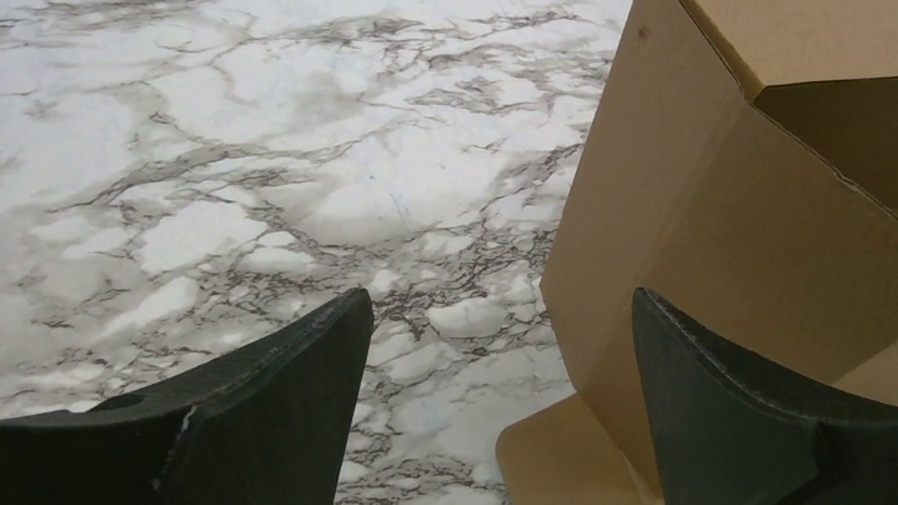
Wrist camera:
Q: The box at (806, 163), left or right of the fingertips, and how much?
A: Right by 7.0 centimeters.
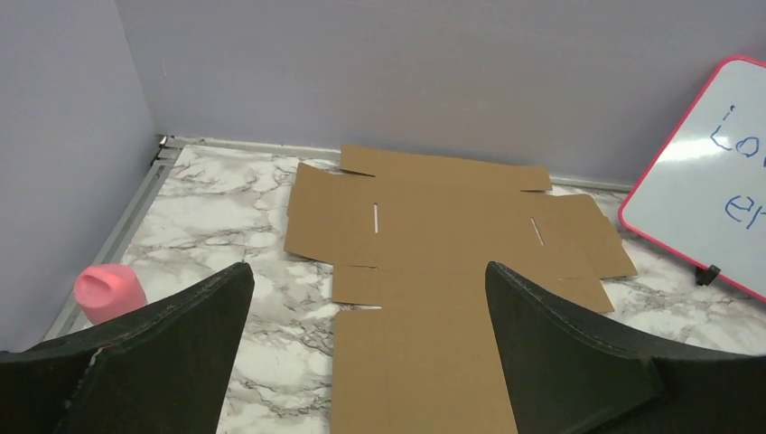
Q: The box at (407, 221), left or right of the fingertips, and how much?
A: Right by 4.1 centimeters.
